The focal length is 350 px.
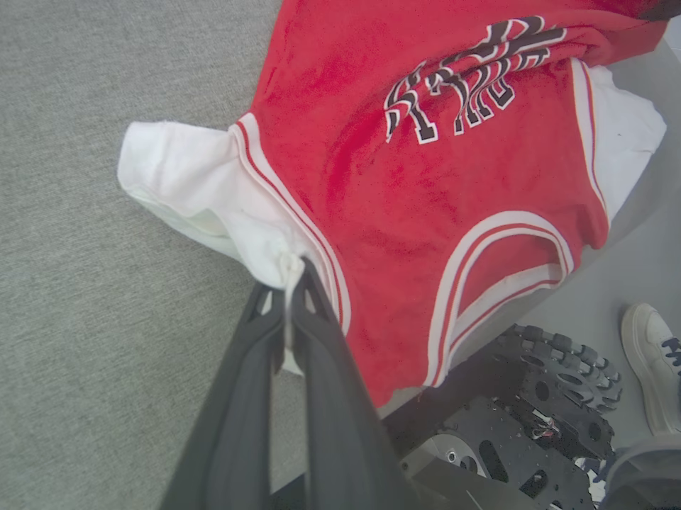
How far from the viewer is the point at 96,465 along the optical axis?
0.450ft

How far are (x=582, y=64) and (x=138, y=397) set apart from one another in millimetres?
398

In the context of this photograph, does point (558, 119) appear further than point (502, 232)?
Yes

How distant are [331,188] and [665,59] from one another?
51.5 cm

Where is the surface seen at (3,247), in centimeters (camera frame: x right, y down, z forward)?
(-14.6, -0.3, 13.1)

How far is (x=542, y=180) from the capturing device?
274mm

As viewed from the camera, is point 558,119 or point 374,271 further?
point 558,119

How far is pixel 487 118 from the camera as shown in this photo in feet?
0.848

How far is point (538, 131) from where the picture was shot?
0.916 ft

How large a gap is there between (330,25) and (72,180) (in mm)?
175

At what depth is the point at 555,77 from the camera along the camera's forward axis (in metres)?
0.295

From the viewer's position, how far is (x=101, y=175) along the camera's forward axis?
0.152 metres

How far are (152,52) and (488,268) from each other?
0.802 feet

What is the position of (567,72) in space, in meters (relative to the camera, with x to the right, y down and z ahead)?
(0.187, -0.151, 0.295)

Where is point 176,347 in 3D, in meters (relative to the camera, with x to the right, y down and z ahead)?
(-0.077, 0.044, 0.157)

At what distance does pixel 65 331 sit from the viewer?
0.451ft

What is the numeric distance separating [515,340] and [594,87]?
1.138 feet

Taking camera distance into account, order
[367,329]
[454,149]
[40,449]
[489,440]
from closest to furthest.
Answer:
[40,449] → [367,329] → [454,149] → [489,440]

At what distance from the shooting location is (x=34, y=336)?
132 mm

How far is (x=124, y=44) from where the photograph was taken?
0.550ft

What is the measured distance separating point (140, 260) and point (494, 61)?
269 millimetres

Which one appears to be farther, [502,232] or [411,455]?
[411,455]

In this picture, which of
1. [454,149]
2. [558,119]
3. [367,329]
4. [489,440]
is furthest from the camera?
[489,440]
